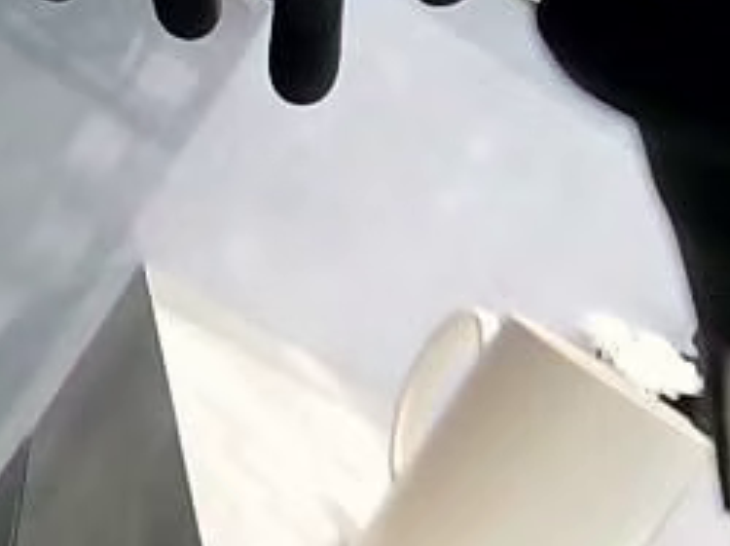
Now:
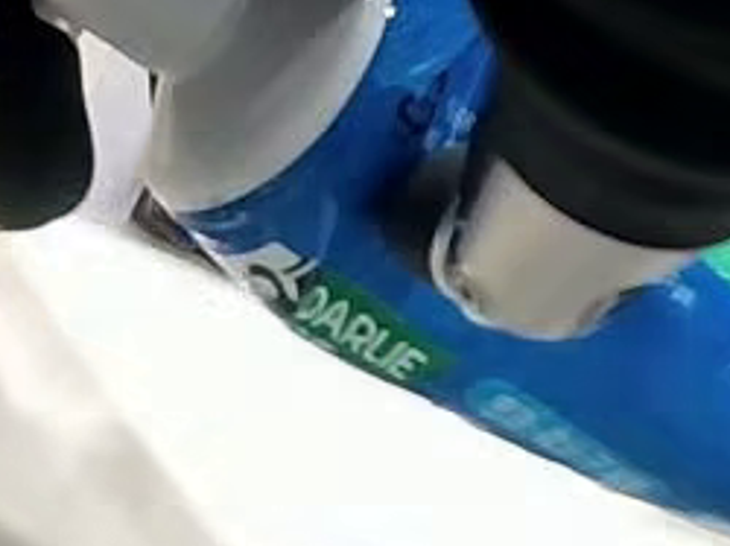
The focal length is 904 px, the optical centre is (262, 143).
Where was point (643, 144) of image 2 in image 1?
on the gripper
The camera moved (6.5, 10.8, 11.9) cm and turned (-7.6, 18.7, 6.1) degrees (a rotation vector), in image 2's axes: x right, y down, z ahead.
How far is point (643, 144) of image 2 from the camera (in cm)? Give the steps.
In image 1: it moves with the camera, so can't triangulate
Depth ≈ 6.8 cm
